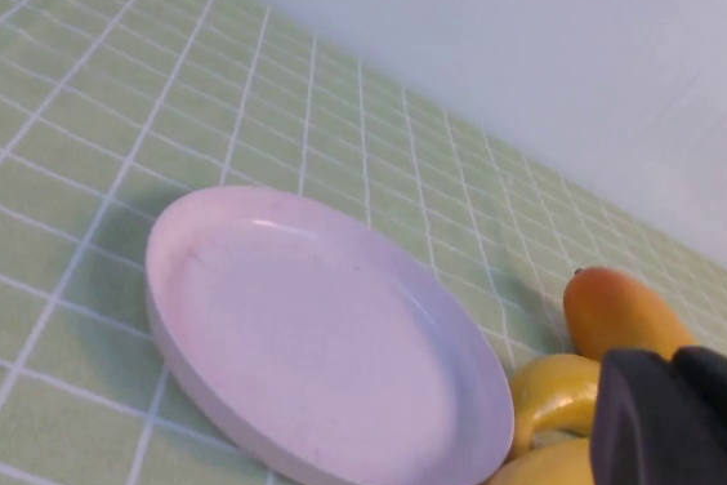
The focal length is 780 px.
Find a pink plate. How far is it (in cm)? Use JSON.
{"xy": [308, 334], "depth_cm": 36.5}
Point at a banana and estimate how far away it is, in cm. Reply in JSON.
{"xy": [554, 386], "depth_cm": 39.1}
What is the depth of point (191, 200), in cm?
36.8
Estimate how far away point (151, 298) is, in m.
0.300
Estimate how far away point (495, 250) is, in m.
0.570
